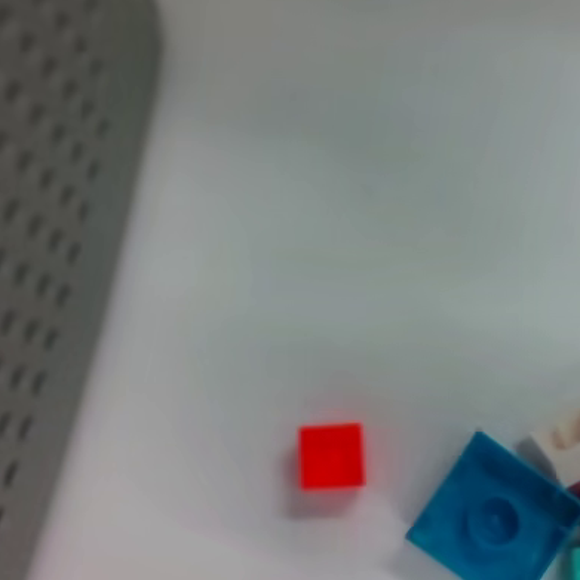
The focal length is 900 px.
Question: In this image, is the small red block at column 331, row 447 narrower than 40 mm?
Answer: Yep

Question: What distance separates the small red block at column 331, row 447 from the camera in millimeters?
Answer: 221 mm

